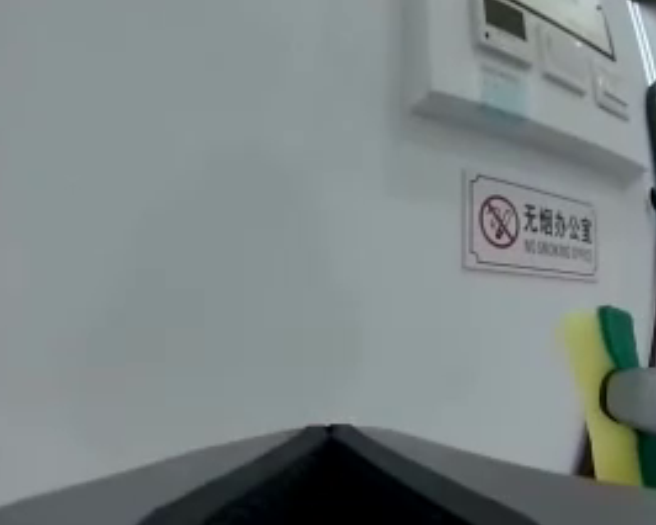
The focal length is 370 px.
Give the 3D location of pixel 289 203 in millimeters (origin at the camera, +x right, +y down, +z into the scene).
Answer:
(-36, -56, 349)

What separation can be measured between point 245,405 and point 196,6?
402 millimetres

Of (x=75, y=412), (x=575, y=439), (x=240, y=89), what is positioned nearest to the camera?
(x=75, y=412)

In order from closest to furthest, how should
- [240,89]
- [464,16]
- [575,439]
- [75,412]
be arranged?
[75,412]
[240,89]
[464,16]
[575,439]

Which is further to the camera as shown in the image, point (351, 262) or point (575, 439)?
point (575, 439)

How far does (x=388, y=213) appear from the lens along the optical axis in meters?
0.382

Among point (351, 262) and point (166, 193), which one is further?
point (351, 262)

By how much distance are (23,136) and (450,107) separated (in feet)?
1.424

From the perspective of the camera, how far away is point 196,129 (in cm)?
32.3

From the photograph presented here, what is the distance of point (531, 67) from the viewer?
0.404 metres

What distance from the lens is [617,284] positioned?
1.625 ft

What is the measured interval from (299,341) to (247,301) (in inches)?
2.41

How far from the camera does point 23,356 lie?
0.859 feet

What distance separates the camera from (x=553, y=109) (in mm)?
413

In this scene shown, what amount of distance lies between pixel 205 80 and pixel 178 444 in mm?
342

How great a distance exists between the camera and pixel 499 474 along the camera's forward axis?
79mm

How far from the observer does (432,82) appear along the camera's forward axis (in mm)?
359

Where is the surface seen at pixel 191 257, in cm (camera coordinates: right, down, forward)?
(-12.1, -0.4, 31.7)

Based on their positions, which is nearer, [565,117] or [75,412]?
[75,412]

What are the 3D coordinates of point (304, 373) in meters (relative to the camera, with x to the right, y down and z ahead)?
(-0.022, 0.105, 0.344)

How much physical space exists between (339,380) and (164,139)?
282 millimetres

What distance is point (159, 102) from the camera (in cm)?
31.2

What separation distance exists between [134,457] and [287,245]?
239mm
